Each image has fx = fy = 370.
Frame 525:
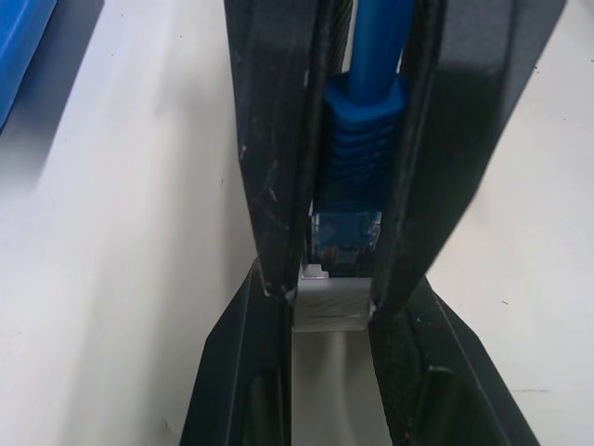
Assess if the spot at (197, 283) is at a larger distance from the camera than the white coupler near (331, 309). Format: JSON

{"value": true}

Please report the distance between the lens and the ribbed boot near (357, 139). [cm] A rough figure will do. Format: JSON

{"value_cm": 6}

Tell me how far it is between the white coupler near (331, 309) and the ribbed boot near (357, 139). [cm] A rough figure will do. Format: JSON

{"value_cm": 4}

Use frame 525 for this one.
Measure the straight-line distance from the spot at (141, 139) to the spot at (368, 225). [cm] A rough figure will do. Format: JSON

{"value_cm": 9}

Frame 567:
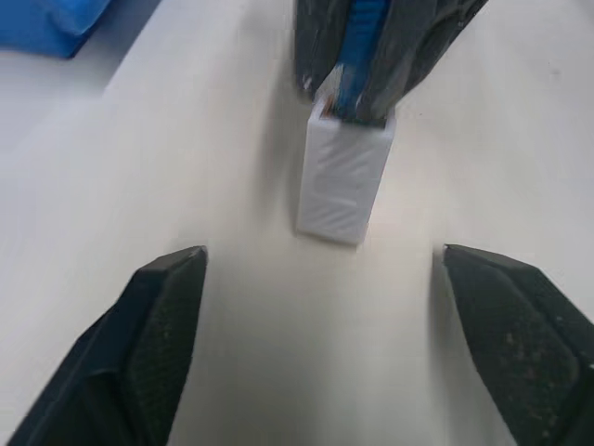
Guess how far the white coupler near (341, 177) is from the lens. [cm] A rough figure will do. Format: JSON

{"value_cm": 9}

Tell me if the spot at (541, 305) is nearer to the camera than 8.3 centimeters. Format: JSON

{"value": true}

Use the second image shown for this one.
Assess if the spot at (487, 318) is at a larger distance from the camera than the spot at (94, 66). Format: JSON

{"value": false}

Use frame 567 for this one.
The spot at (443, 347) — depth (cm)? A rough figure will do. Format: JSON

{"value_cm": 10}

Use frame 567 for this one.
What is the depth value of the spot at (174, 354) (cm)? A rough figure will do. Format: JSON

{"value_cm": 7}

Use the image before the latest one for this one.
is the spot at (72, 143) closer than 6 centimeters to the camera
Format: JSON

{"value": false}

